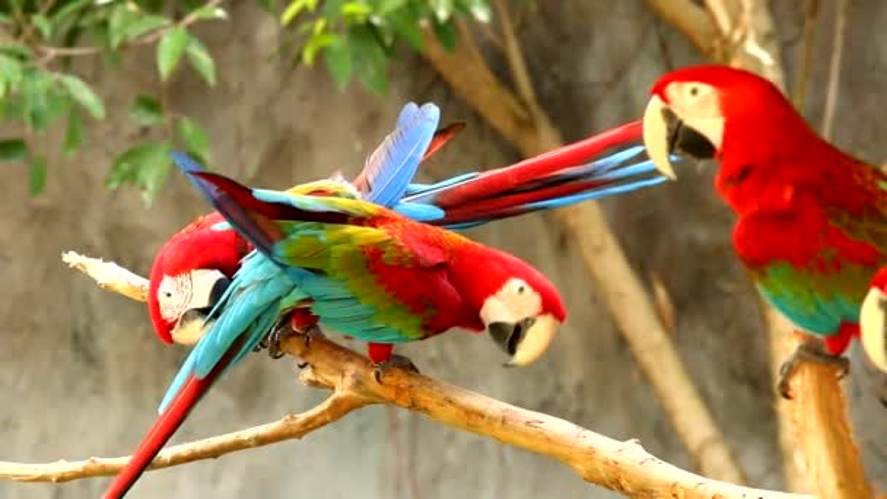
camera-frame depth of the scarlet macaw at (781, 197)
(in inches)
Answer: 63.6 inches.
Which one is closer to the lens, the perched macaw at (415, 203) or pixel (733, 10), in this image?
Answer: The perched macaw at (415, 203).
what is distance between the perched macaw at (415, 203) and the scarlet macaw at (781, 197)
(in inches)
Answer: 21.1 inches.
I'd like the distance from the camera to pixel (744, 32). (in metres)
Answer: 2.728 metres.
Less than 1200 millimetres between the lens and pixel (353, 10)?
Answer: No.
